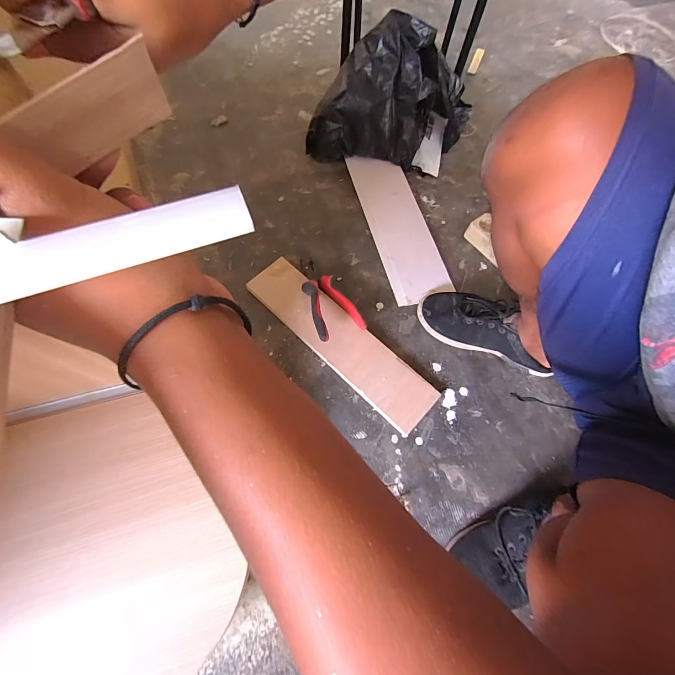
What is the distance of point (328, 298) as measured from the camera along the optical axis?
0.636m

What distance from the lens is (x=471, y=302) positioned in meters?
0.609

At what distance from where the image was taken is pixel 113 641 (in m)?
0.378

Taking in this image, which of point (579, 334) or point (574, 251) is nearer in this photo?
point (574, 251)

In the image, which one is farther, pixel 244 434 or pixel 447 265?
pixel 447 265

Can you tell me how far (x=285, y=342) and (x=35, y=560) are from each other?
426 millimetres

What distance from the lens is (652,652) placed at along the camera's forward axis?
0.446 ft

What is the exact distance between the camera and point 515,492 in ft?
1.764

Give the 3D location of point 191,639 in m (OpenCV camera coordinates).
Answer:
(-0.161, 0.333, 0.372)

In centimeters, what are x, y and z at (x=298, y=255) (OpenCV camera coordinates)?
(-8.1, -17.0, 69.8)

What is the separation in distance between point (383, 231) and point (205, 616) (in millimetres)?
688

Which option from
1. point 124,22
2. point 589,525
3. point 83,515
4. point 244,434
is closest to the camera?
point 244,434

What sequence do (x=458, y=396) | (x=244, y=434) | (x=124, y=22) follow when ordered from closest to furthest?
1. (x=244, y=434)
2. (x=124, y=22)
3. (x=458, y=396)

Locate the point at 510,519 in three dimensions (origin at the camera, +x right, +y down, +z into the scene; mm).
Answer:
(241, 253, 469)

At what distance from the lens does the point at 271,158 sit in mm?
809

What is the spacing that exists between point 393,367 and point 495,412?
0.195 metres

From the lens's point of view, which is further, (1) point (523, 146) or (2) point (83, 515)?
(2) point (83, 515)

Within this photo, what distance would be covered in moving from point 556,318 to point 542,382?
0.305 meters

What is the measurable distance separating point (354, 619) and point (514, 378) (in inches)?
23.61

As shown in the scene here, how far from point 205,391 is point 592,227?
0.312 metres

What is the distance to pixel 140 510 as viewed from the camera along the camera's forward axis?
41.9 cm

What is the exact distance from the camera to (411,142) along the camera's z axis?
0.743 metres

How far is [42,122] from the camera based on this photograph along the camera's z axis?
12.4cm
